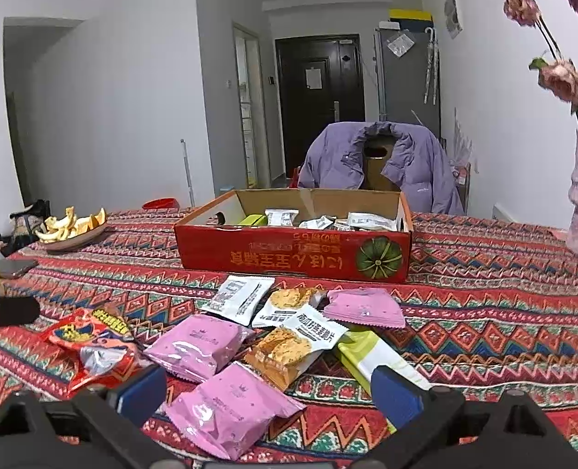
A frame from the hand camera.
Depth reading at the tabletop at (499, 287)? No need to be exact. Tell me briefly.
Somewhere near 0.4 meters.
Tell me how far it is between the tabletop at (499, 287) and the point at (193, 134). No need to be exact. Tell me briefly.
That's roughly 2.9 meters.
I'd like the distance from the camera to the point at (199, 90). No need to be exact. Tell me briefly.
Roughly 2.7 meters from the viewpoint.
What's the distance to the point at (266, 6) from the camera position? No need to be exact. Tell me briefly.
4.0 meters.
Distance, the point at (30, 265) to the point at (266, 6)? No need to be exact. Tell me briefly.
It's about 4.7 meters.
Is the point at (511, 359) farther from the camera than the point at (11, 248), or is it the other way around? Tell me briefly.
The point at (11, 248) is further away.
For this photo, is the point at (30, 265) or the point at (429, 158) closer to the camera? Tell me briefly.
The point at (30, 265) is closest.
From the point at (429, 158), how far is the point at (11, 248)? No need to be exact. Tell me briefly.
Somewhere around 2.6 meters.
